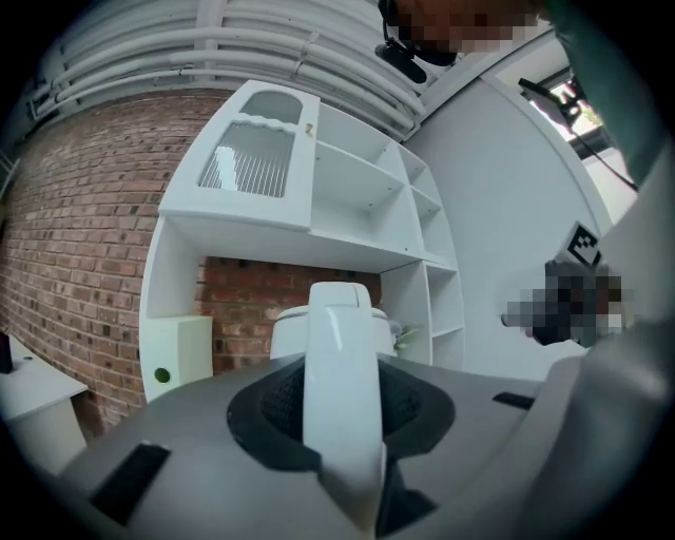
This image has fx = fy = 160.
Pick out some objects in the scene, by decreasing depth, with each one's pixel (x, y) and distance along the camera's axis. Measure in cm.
green plant: [402, 341]; 55.4 cm
white cabinet: [281, 174]; 31.7 cm

